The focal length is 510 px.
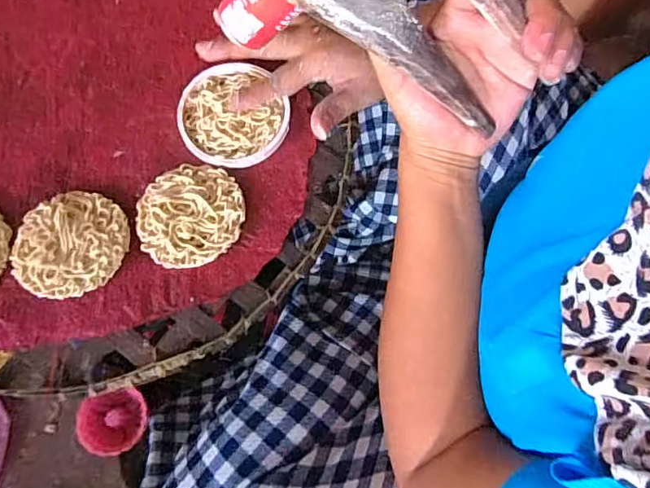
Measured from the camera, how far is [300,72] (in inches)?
14.25

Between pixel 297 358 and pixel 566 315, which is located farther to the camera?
pixel 297 358

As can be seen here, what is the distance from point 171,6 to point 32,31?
11.6 centimetres

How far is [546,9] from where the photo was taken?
241 mm

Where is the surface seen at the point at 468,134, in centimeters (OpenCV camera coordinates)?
(8.6, -6.7, 30.0)

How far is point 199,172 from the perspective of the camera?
1.252 feet

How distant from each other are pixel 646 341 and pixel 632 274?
0.031 m

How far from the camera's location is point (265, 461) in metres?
0.353

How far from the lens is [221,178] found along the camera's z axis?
380mm

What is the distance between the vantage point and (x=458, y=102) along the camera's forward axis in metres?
0.283

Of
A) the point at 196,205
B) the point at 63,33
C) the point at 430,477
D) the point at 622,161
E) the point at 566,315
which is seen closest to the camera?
the point at 566,315

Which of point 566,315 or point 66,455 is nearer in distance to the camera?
point 566,315

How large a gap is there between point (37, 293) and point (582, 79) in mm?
504

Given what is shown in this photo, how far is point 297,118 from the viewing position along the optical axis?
0.398m

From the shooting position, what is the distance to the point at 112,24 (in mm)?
416

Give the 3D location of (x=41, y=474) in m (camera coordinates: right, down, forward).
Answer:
(-0.273, 0.219, 0.511)

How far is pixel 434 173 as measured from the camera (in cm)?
31.4

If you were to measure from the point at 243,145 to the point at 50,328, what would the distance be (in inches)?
7.24

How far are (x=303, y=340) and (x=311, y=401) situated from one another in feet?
0.165

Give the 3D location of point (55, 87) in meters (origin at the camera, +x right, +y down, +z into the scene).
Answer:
(-0.218, -0.127, 0.396)

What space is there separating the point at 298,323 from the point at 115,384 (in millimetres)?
145

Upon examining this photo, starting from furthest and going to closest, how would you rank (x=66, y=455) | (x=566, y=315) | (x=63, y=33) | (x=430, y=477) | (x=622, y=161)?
(x=66, y=455) > (x=63, y=33) > (x=430, y=477) > (x=622, y=161) > (x=566, y=315)

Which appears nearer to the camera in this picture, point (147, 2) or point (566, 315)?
point (566, 315)
